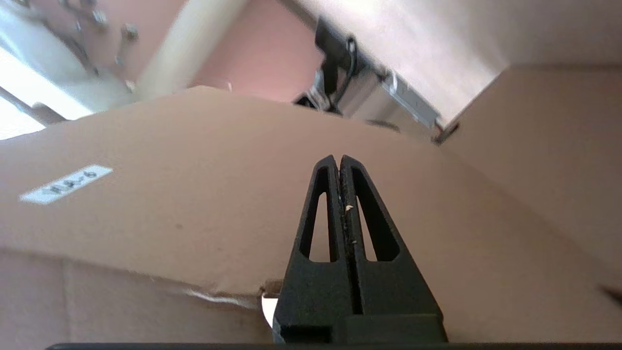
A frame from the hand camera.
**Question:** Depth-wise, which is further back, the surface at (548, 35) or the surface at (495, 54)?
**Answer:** It would be the surface at (495, 54).

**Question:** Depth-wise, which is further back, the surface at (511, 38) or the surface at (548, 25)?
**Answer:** It would be the surface at (511, 38).

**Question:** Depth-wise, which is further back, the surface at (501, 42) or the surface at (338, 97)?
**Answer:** It would be the surface at (338, 97).

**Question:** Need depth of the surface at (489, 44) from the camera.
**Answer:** The camera is 34.0 centimeters from the surface at (489, 44).

